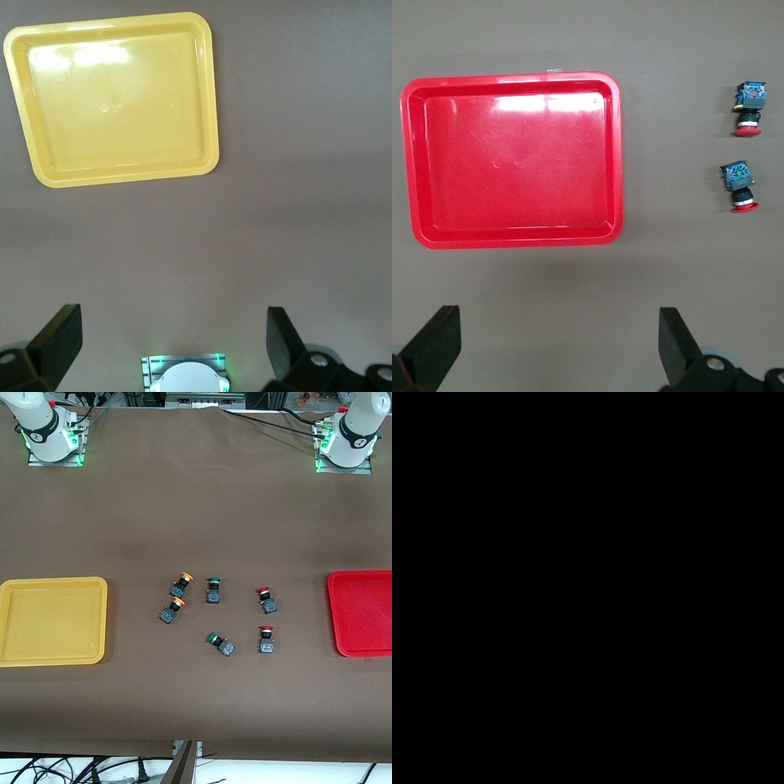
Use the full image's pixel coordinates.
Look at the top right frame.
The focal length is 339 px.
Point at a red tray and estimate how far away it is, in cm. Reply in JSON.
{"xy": [515, 161], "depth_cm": 54.2}
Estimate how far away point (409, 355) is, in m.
0.114
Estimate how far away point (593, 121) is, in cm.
53.4
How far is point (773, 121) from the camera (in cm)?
53.6
